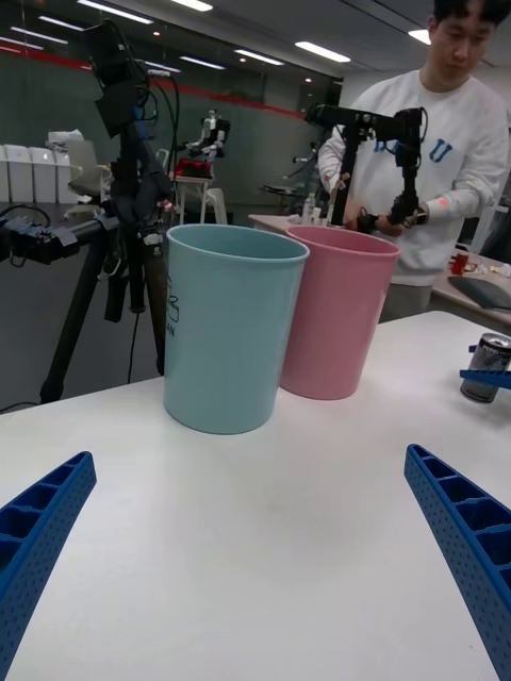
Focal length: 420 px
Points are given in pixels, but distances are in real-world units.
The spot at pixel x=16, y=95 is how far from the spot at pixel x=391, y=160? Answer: Around 421.9cm, point to point.
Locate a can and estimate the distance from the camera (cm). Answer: x=484, y=367, 63.7cm
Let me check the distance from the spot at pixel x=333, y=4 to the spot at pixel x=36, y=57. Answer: About 281.7cm.
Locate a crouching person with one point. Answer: I don't see any crouching person in this image.
